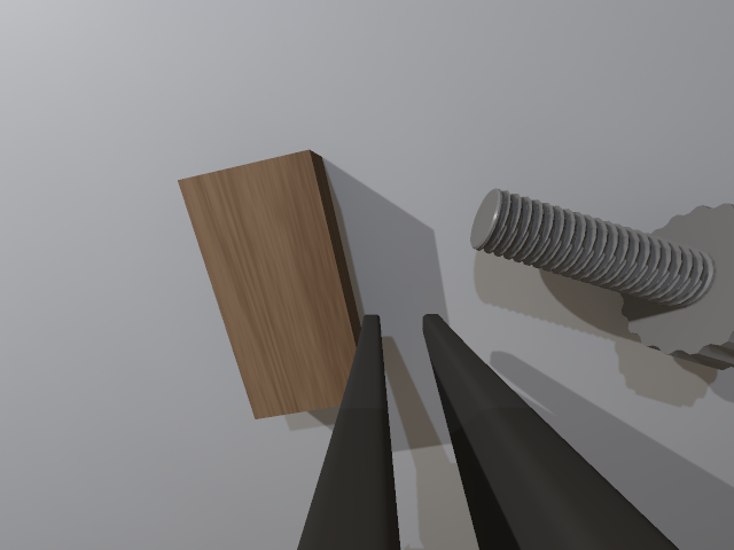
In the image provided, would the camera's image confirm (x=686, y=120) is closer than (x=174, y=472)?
Yes

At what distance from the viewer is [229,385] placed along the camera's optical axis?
150 mm

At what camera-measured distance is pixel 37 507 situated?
17.1cm

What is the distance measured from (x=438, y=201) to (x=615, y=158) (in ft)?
0.207

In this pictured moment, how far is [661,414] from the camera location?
0.143 m

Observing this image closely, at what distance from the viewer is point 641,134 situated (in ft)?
0.390

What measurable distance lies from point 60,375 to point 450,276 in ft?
0.578

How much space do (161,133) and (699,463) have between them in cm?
25.9

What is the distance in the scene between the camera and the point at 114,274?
140mm

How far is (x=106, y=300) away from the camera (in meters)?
0.143

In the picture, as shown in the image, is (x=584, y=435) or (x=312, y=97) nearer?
(x=312, y=97)

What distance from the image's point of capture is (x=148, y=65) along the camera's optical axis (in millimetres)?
121

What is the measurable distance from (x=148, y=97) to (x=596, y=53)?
156 millimetres

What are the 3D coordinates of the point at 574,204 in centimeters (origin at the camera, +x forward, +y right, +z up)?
(12.5, 7.6, 2.6)

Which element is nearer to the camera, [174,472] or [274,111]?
[274,111]

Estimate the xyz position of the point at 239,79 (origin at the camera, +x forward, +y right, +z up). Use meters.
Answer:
(0.121, -0.045, 0.069)

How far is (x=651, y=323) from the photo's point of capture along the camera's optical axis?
112 millimetres
